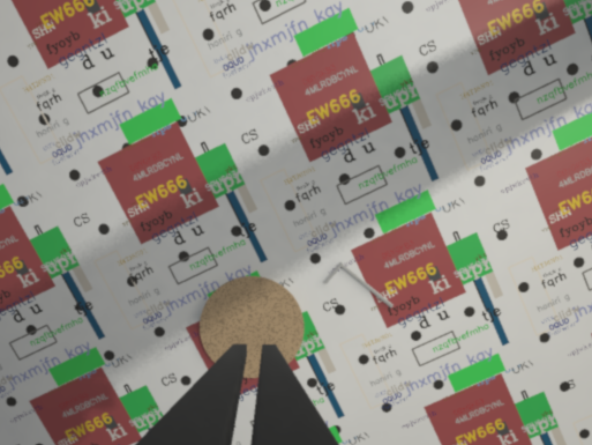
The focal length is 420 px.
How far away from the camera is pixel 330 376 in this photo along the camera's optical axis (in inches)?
14.33

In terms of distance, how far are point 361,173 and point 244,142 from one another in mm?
98

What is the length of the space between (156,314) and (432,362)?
0.239m

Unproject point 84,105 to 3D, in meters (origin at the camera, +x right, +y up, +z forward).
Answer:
(-0.167, 0.092, 0.332)

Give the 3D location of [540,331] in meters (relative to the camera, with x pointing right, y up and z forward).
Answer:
(0.207, -0.092, 0.366)

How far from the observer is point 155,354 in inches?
14.04

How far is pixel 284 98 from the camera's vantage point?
0.337 meters

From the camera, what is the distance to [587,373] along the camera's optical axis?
37.1 cm

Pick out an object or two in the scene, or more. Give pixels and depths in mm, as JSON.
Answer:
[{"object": "hex key", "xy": [358, 279], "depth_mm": 352}, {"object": "coaster", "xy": [252, 320], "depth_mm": 352}]

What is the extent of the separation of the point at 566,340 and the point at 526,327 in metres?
0.036

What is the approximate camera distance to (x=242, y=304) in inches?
13.79

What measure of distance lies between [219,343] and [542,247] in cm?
28.0

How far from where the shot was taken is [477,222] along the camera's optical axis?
353 mm

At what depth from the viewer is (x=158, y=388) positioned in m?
0.360

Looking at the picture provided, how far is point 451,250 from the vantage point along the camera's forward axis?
35.5 centimetres
